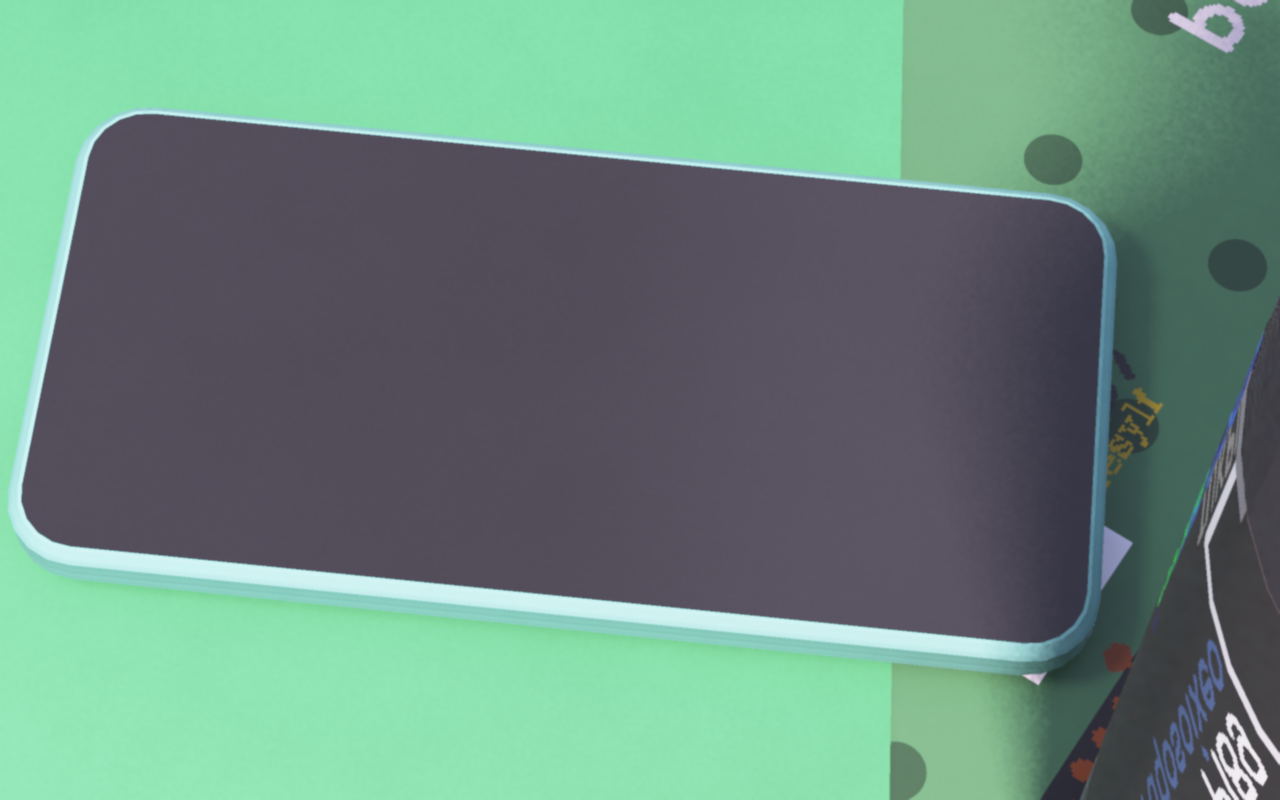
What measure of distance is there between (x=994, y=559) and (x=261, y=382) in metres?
0.10

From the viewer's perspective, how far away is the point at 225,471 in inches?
17.90

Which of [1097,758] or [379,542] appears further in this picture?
[379,542]

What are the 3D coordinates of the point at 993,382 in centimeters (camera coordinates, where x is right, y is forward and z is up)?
(4.9, 46.2, 0.2)

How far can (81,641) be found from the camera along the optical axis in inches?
17.82

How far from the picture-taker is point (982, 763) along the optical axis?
447 mm

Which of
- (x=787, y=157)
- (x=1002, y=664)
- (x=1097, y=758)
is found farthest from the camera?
(x=787, y=157)

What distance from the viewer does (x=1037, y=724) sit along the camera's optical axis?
44.9 centimetres

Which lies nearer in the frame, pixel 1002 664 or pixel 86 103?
pixel 1002 664

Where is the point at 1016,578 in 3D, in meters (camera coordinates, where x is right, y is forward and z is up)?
(0.050, 0.449, -0.024)

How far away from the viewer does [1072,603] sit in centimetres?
44.8

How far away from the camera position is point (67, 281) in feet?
1.53

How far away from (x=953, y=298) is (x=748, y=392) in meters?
0.03

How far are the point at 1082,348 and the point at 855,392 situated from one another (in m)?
0.03

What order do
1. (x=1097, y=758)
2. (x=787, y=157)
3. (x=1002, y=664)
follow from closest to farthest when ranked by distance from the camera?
(x=1097, y=758) → (x=1002, y=664) → (x=787, y=157)

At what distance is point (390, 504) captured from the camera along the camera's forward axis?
0.45 meters

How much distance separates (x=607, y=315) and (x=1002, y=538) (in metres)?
0.06

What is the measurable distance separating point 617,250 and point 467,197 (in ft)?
0.07

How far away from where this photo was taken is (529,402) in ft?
1.51

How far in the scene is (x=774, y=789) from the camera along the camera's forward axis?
0.45 meters

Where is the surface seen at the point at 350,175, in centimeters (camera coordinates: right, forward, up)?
(-4.1, 47.5, 3.2)

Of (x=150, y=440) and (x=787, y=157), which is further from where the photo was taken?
(x=787, y=157)

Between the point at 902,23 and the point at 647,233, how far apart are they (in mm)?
56
